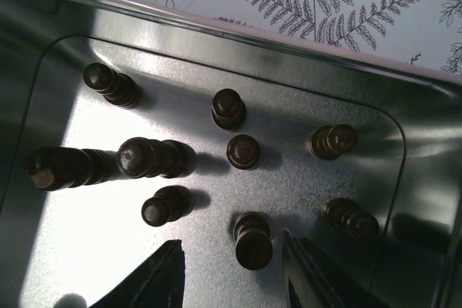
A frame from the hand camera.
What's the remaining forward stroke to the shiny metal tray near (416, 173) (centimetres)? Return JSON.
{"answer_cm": 3.4}
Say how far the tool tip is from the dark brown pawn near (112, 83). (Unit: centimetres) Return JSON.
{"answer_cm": 8.2}
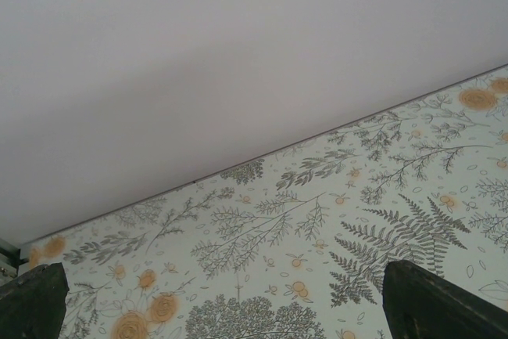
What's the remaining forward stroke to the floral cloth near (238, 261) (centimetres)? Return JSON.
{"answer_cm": 21.2}
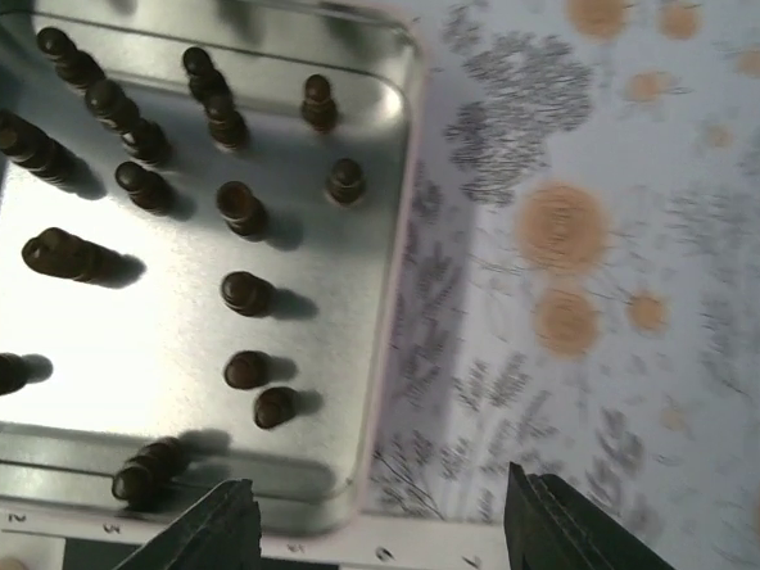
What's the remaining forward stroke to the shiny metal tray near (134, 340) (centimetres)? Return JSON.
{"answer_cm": 12.3}
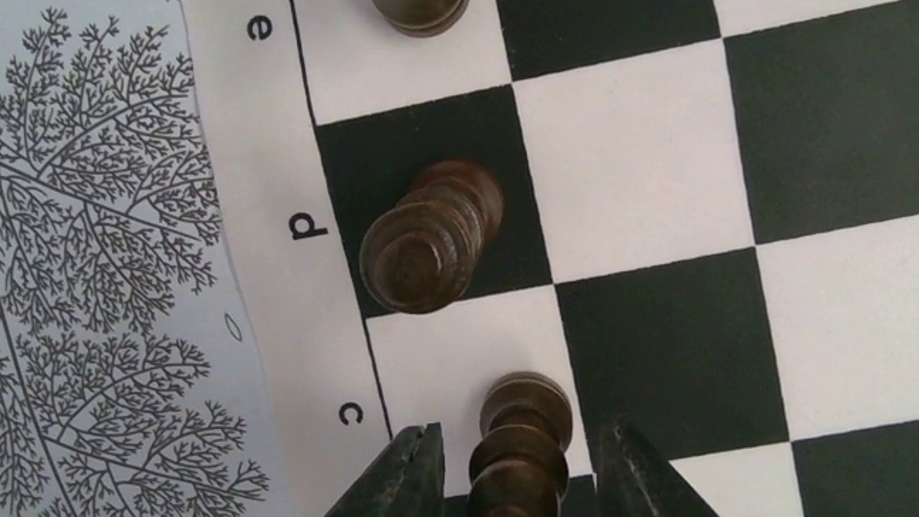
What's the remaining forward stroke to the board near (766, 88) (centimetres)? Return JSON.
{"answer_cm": 3.7}
